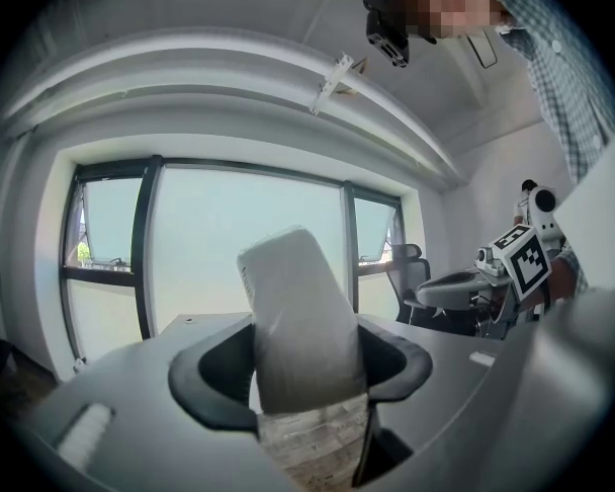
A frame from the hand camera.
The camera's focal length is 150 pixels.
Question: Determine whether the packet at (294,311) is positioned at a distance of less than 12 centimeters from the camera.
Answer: yes

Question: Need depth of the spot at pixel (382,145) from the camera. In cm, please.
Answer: 115.6 centimeters

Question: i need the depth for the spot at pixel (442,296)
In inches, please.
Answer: 6.5 inches

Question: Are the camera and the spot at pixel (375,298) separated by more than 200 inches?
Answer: no

